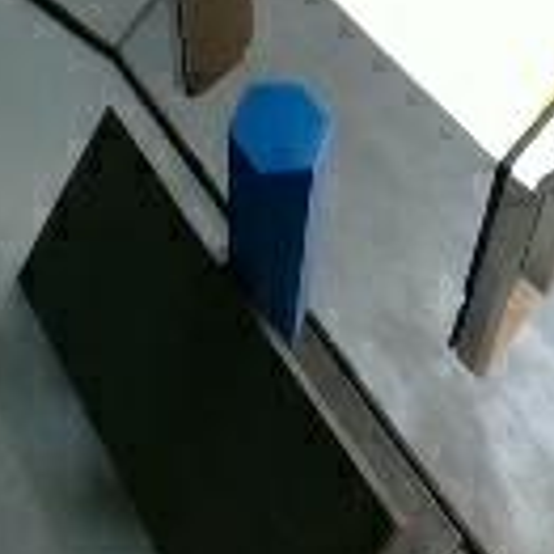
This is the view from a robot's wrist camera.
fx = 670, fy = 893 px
Prompt: I need to know which is nearer the camera, the point at x=331, y=551 or the point at x=69, y=293.
Response: The point at x=331, y=551.

Prompt: i need the depth for the point at x=365, y=247
Response: Roughly 444 millimeters.

Prompt: If you stretched a string from the point at x=365, y=247 straight to the point at x=331, y=551, how long would it be?
Response: Roughly 315 millimeters.

Prompt: Depth comparison between the point at x=446, y=154 and the point at x=86, y=475: which is farther?
Response: The point at x=446, y=154.

Prompt: Let me know the depth of the point at x=327, y=27.
Response: Roughly 570 millimeters.

Prompt: Say the depth of the point at x=57, y=496.
Response: Roughly 146 millimeters.

Prompt: I need the actual distance from the point at x=446, y=154 to the point at x=86, y=475, not the on-screen one.
Response: Roughly 397 millimeters.

